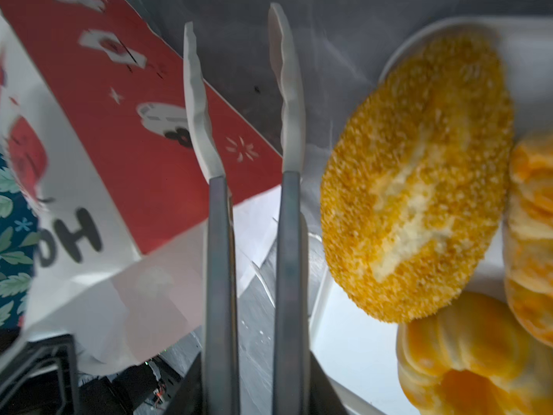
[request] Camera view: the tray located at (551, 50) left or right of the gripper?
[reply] right
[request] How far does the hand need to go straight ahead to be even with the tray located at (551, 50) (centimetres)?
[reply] 9.5 cm
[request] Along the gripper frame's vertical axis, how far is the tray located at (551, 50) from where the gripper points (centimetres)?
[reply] up by 9.9 cm
